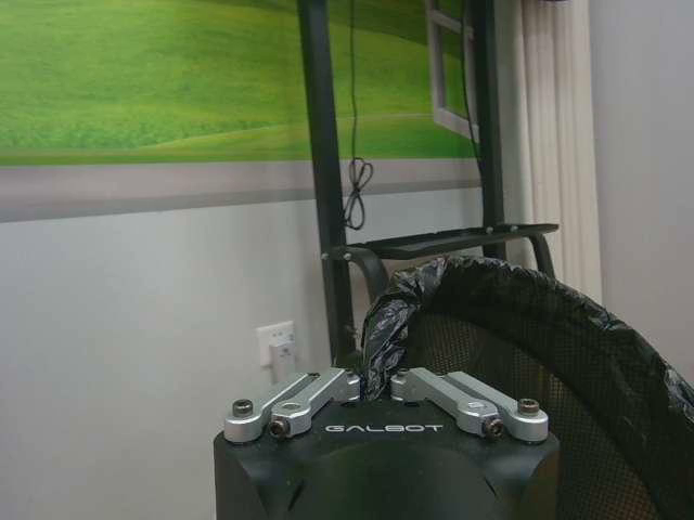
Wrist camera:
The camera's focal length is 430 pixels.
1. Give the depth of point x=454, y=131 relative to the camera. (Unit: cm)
117.0 centimeters.
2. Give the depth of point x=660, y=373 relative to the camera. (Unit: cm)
24.4 centimeters.
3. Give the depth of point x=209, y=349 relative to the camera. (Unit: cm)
82.8 centimeters.
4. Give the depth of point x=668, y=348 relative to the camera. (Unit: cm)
125.8 centimeters.
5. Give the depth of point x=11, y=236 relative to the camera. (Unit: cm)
64.8 centimeters.
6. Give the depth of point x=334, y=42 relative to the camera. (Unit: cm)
94.3 centimeters.
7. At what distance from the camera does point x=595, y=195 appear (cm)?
131.4 centimeters.
